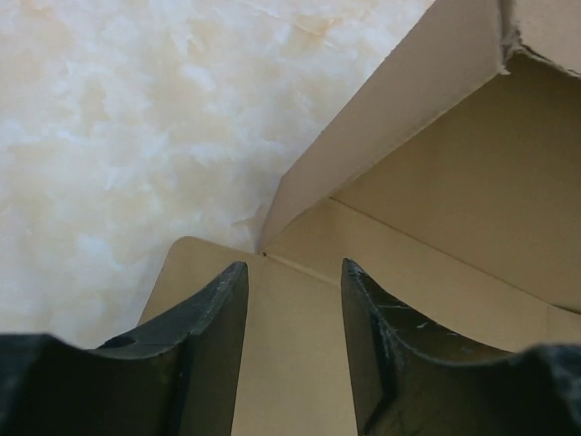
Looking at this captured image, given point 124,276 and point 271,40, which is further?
point 271,40

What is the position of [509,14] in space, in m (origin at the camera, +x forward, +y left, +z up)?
(0.096, -0.055, 0.051)

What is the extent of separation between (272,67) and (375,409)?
26.6 centimetres

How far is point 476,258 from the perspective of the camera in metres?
0.294

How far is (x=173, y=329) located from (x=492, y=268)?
0.288 meters

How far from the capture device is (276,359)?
229 millimetres

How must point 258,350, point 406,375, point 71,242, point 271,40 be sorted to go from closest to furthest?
point 406,375, point 71,242, point 258,350, point 271,40

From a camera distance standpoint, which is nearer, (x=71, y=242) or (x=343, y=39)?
(x=71, y=242)

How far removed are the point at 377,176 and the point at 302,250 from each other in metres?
0.070

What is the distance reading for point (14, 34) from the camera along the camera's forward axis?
229mm

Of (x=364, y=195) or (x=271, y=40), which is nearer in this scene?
(x=364, y=195)

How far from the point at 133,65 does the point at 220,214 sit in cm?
11.4

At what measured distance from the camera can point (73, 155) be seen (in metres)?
0.220

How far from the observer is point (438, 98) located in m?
0.109

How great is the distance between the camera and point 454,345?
70mm

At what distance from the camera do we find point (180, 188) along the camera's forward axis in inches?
9.39

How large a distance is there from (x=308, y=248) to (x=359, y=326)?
0.157m

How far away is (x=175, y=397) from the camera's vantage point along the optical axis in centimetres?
6.2

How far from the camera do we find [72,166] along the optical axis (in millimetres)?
218

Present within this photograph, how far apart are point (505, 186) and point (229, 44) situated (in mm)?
212

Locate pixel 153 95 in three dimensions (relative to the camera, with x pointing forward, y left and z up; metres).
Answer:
(0.251, 0.089, 0.080)

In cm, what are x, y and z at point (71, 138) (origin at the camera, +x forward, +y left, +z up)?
(22.3, 12.7, 4.6)

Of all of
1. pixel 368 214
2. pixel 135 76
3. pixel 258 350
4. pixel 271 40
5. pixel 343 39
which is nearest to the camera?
pixel 258 350
